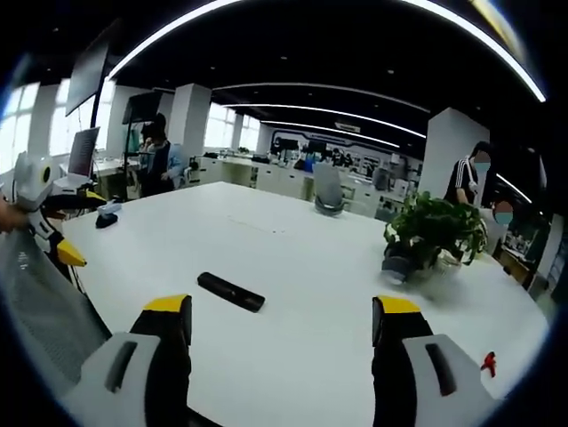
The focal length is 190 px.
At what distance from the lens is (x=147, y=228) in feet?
1.69

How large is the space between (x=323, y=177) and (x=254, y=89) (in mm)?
3814

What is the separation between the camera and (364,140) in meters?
4.60

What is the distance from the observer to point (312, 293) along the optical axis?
397mm

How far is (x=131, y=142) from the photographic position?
1.36 metres

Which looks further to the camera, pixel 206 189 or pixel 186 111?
pixel 186 111

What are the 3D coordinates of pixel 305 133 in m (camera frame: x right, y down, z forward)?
(0.607, -2.254, 4.948)

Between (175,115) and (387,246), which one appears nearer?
(387,246)

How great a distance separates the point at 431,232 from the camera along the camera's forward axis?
0.43m

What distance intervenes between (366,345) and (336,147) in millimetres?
5147

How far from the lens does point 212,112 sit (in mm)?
4515

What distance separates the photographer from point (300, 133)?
4.97 metres

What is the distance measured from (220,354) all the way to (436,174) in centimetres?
333.4

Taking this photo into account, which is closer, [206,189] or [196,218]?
[196,218]

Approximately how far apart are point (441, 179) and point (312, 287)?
2.89m

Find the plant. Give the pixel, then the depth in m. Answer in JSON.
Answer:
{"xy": [435, 234], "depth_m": 0.420}

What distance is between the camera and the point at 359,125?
4.54 metres

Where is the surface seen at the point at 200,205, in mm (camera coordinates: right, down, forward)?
(-392, -40, 818)
